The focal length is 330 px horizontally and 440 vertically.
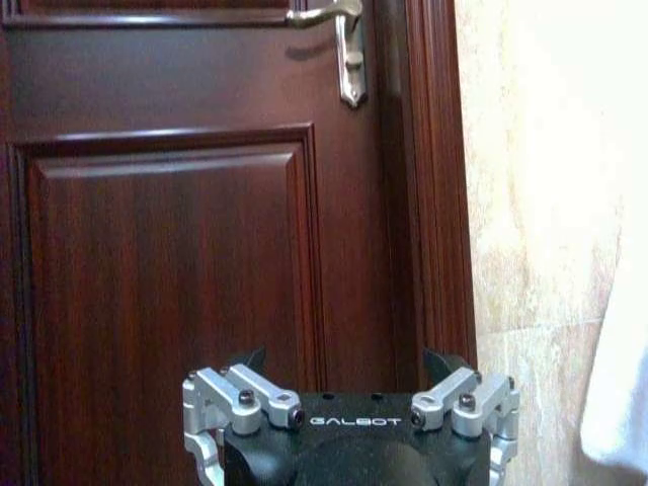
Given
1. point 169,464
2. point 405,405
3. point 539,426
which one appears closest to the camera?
point 405,405

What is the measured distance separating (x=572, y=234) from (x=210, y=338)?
547mm

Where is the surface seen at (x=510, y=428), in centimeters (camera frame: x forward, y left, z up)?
(14.6, -8.0, -6.1)

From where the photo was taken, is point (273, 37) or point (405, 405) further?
point (273, 37)

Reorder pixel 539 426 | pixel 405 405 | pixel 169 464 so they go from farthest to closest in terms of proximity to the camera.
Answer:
pixel 169 464 > pixel 539 426 > pixel 405 405

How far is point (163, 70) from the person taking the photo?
50.0cm

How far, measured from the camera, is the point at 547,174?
46.9 centimetres

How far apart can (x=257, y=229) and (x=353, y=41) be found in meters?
0.271

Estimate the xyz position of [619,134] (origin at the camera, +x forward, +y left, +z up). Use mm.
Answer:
(486, -425, 122)

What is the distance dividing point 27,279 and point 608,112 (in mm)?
865

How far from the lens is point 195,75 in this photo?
50.6cm

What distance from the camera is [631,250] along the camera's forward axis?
0.482m

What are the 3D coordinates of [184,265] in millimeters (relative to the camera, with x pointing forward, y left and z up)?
(500, 223, -24)

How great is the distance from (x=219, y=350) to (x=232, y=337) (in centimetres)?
2.5

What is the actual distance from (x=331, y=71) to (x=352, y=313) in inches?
11.62

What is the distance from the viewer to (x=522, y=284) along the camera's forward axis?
46.0cm

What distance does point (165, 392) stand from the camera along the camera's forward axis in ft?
1.628

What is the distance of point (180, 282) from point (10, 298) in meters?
0.232

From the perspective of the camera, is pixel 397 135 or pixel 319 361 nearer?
pixel 397 135

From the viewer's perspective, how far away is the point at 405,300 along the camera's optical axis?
47.8 cm

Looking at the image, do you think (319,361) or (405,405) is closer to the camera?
(405,405)

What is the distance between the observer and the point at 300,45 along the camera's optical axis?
527mm

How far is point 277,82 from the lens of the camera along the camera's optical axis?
52.2cm
